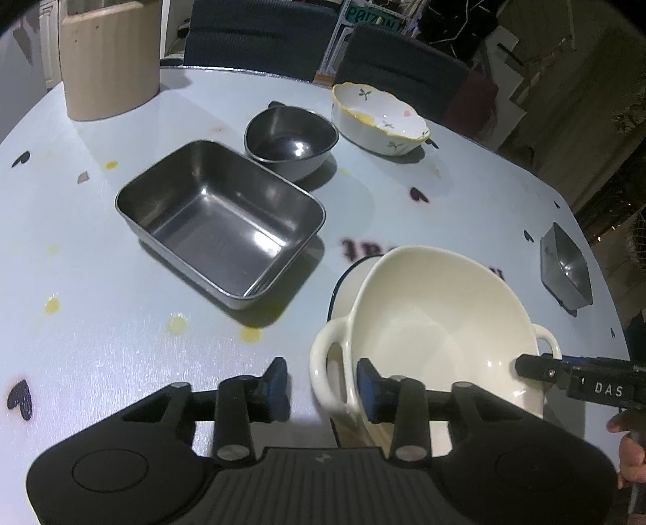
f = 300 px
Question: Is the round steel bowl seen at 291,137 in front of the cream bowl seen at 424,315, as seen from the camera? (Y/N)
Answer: N

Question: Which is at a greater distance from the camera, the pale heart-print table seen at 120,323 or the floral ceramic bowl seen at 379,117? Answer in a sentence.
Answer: I think the floral ceramic bowl.

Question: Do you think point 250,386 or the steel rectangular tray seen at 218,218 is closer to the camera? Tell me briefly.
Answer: Should be point 250,386.

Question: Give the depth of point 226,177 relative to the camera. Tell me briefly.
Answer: 23.4 cm or so.

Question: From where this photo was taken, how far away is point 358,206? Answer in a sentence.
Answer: The depth is 29.9 cm.

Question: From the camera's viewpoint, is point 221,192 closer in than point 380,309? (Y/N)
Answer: N

